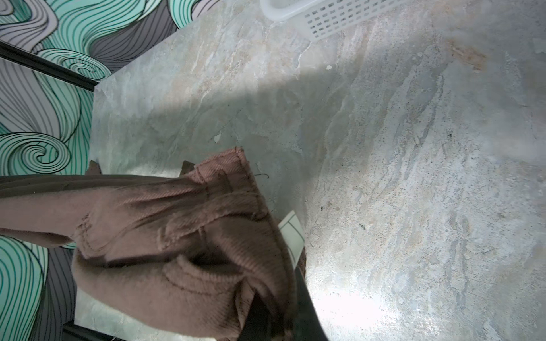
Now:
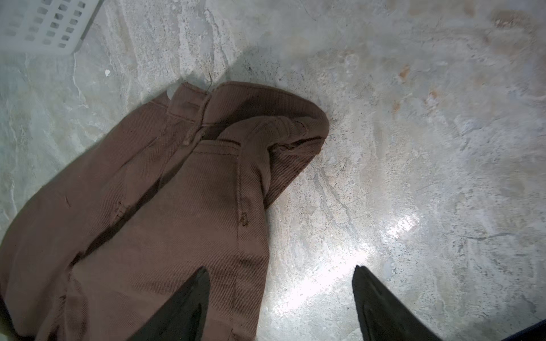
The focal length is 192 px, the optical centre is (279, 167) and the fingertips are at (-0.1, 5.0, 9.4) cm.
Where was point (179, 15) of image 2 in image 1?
[415, 66]
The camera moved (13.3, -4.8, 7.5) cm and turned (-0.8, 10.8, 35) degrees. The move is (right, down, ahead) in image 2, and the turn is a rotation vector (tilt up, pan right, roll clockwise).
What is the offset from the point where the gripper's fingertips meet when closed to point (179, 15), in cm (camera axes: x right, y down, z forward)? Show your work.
In image 1: (415, 66)
Lens distortion: small
With the camera's turn undone = (415, 66) rotated by (0.8, -10.8, -35) degrees = (295, 24)
Parallax in x = 295 - 179 = 116 px
Pixels from centre = 295 - 279 = 16 px
Depth = (focal length × move right - pixels from centre × move ahead) / parallax = (192 × 13.3 - 16 × 7.5) / 116 = (2553.6 - 120) / 116 = 2433.6 / 116 = 21.0 cm
Right of the camera ≈ -11.1 cm
Down from the camera ≈ -15.8 cm
Offset = (right, down, depth) - fingertips = (-11.1, -15.8, 21.0) - (-0.1, 5.0, 9.4) = (-11.0, -20.8, 11.6) cm
Between the fingers? no
